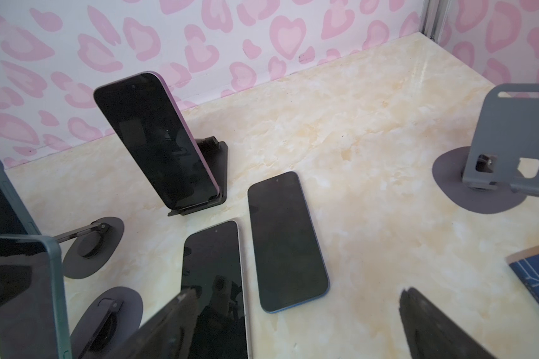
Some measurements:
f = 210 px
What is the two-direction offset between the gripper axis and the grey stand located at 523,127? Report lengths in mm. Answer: 188 millimeters right, 45 millimeters up
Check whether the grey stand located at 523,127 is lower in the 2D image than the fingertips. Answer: no
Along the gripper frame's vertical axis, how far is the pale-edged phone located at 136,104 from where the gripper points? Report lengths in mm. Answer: 54 millimeters up
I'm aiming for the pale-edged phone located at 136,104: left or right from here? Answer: left
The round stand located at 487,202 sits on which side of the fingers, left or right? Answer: right
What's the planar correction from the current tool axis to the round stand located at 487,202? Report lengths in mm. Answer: 202 millimeters right, 32 millimeters down
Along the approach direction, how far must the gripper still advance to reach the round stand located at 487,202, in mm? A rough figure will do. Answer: 126 millimeters
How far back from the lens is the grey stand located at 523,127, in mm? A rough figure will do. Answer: 174 millimeters
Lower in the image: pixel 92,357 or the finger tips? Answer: pixel 92,357
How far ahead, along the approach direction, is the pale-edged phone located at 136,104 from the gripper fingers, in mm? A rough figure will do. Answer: 166 millimeters
